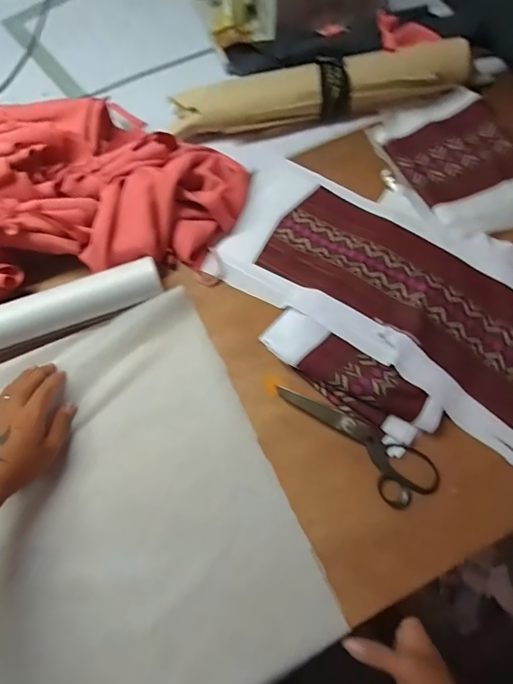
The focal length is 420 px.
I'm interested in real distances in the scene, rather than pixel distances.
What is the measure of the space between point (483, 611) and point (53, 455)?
1.22 m

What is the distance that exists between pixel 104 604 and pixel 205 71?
0.89m

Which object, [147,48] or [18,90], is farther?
[147,48]

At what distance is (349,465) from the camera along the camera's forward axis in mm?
491

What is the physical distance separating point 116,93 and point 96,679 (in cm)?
87.5

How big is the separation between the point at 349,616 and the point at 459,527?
154 mm

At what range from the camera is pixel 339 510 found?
1.567 feet

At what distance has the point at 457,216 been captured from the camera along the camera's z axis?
1.958ft

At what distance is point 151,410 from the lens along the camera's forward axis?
1.752ft

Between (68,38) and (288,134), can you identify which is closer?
(288,134)

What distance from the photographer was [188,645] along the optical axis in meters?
0.44

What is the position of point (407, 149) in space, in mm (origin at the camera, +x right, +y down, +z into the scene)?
(240, -307, 665)

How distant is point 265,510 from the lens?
0.48 m

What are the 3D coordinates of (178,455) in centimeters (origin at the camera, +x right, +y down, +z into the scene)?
(-9.7, 14.0, 51.6)

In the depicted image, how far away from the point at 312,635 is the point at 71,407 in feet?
1.23

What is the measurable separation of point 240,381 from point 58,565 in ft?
0.95

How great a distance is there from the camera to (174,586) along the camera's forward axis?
18.31 inches

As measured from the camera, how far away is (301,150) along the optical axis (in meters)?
0.68

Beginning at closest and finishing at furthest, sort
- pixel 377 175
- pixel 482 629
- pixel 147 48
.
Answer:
pixel 377 175
pixel 147 48
pixel 482 629

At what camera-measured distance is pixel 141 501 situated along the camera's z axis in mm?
497

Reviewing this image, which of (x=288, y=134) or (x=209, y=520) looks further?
(x=288, y=134)

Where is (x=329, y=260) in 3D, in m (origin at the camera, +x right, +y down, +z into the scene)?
(0.103, -0.115, 0.591)

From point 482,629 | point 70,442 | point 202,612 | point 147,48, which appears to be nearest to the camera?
point 202,612
